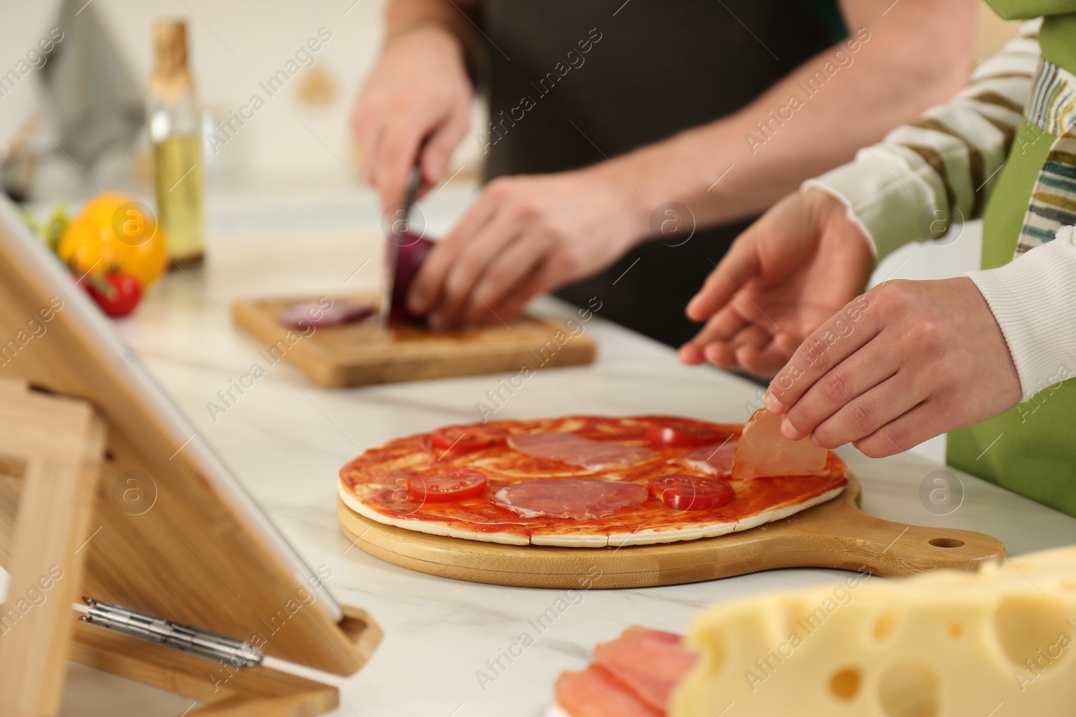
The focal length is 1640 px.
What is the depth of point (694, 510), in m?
0.894
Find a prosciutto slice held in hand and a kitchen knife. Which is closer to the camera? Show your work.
Prosciutto slice held in hand: pixel (775, 451), depth ≈ 92.8 cm
Kitchen knife: pixel (395, 244), depth ≈ 131.3 cm
Comparison: 92.8 < 131.3
Closer: prosciutto slice held in hand
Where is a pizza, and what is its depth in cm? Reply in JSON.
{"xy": [593, 478], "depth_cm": 94.6}
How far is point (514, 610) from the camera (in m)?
0.837
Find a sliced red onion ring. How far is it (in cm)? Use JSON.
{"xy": [324, 314], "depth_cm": 131.4}
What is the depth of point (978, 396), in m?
0.848
